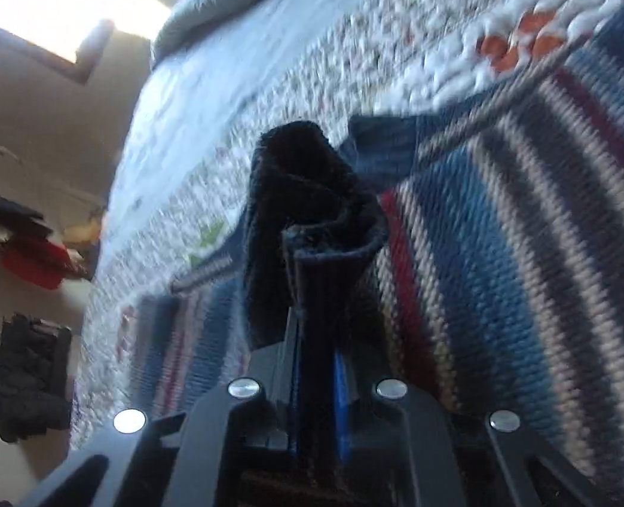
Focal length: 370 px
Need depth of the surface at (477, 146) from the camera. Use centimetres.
15.7
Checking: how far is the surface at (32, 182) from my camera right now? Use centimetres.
210.9
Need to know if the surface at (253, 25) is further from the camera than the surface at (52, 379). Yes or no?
No
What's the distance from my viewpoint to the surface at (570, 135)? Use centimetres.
11.4
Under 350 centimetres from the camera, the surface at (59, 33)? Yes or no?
Yes
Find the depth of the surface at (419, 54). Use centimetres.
22.8
